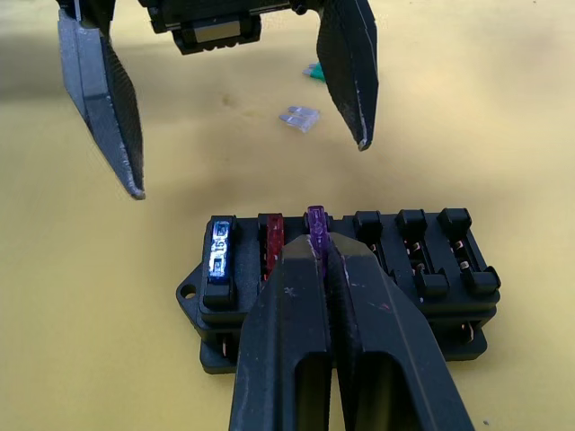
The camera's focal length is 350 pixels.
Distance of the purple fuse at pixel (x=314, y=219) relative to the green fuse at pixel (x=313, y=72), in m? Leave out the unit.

0.134

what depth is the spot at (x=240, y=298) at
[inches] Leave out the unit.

4.2

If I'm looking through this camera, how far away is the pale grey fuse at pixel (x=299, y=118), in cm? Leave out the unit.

19.1

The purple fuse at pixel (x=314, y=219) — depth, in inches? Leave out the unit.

4.3

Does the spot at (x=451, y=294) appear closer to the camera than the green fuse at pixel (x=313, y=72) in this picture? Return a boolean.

true

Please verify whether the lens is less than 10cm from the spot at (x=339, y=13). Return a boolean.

false

